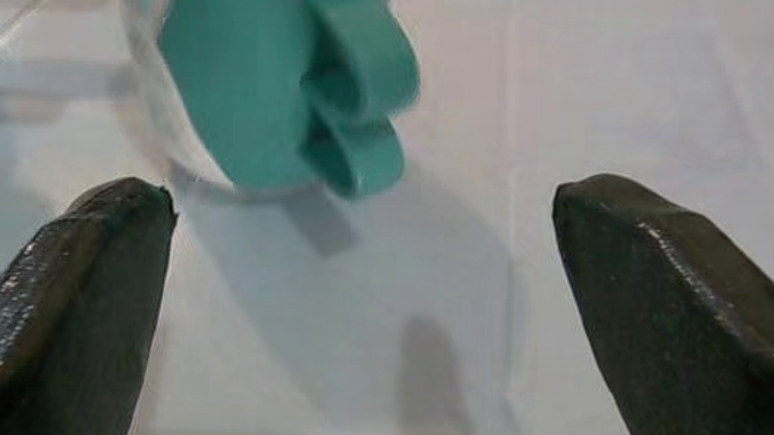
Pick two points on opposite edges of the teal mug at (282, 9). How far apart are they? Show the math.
Physical span: about 6.6 cm
Edges: (124, 19), (388, 3)
Apparent span = sqrt((388 - 124)^2 + (19 - 3)^2) = 264 px
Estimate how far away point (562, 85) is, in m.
0.263
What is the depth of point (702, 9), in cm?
31.9
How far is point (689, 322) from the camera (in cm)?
6.4
